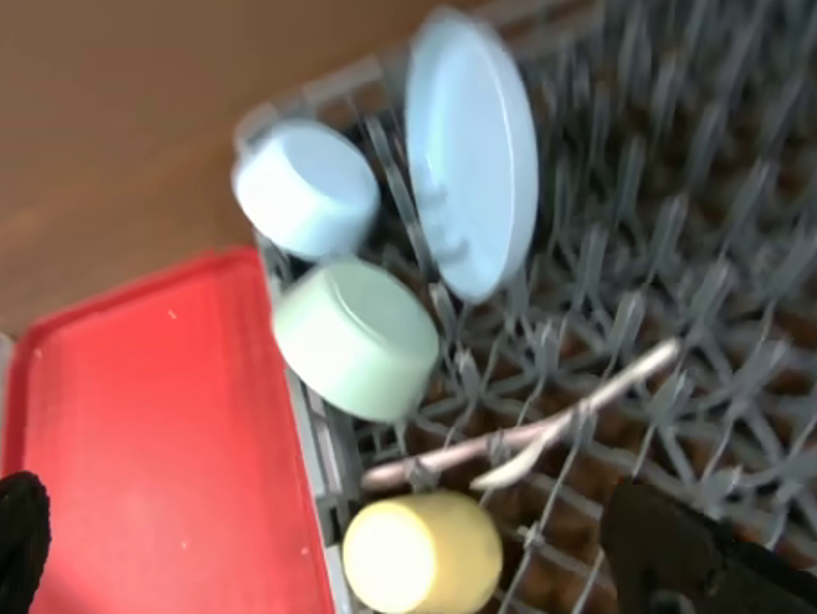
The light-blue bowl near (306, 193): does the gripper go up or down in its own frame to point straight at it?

down

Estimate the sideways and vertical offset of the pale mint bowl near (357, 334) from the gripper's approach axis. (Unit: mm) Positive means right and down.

[19, 102]

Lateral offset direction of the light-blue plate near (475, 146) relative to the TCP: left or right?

right

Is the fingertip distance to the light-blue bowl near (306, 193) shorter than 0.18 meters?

No.

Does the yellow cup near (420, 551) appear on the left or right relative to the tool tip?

right

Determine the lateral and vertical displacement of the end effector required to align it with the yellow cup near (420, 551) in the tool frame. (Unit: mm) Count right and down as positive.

[50, 183]

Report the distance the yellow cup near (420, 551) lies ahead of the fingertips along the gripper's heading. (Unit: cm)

15.1

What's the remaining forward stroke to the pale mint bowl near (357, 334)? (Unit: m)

0.241

